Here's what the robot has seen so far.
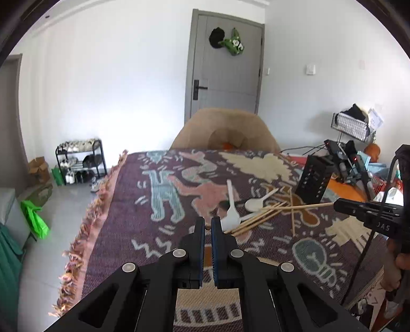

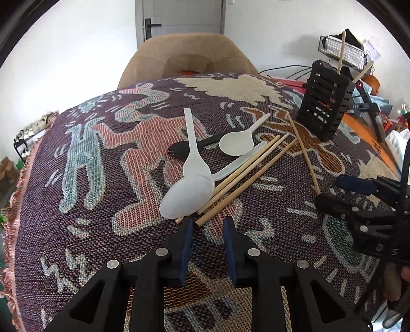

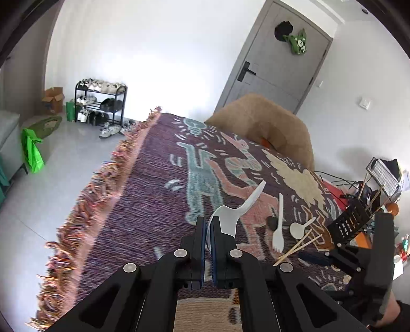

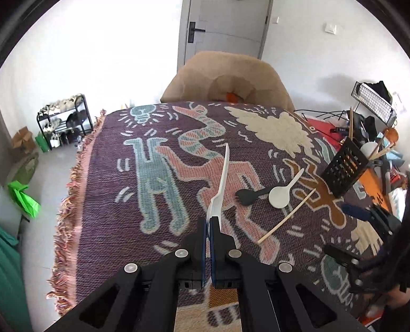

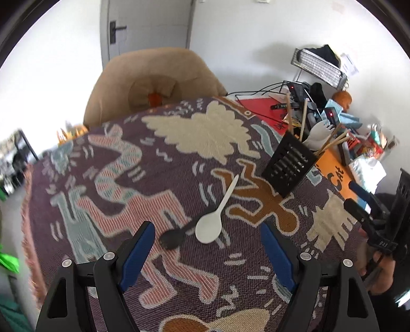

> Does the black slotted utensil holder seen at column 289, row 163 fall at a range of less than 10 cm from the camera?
No.
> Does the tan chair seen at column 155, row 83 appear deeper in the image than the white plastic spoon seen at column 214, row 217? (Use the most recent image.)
Yes.
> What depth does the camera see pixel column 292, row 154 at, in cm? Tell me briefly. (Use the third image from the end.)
Depth: 72 cm.
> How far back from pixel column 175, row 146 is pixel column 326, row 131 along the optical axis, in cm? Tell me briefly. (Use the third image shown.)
Approximately 76 cm.
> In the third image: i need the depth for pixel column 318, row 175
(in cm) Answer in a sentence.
It's about 65 cm away.
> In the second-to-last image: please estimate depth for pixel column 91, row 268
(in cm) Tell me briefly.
15 cm.
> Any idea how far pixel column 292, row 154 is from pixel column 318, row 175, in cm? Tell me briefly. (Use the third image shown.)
Estimated: 17 cm.
